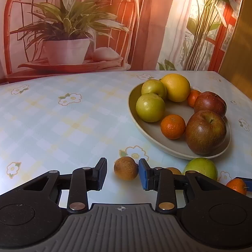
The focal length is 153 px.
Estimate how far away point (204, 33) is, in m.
0.46
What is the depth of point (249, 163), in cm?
20.1
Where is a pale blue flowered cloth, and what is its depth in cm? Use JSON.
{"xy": [43, 120], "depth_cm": 22.3}
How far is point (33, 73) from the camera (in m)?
0.40
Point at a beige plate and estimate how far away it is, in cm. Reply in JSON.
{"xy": [134, 118], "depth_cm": 21.5}
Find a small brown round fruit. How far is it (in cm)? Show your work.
Position in the image: (126, 168)
Edges: (125, 155), (125, 180)
Apparent size = 180 - 155 = 25 px
Actual size ≈ 2.6 cm
Depth = focal length * actual size / apparent size = 153 * 2.6 / 25 = 15.9 cm
